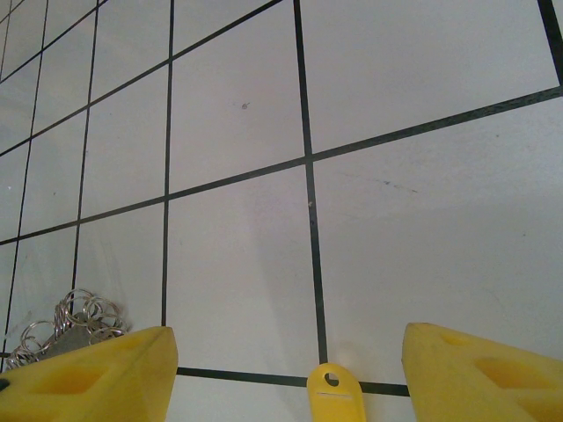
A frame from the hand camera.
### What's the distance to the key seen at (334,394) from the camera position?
Around 132 millimetres.

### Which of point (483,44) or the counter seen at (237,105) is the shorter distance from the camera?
That would be point (483,44).

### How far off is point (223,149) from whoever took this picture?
About 198 millimetres from the camera.

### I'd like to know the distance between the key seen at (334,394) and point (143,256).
It comes to 144 millimetres.

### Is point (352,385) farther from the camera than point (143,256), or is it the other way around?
I think point (143,256).

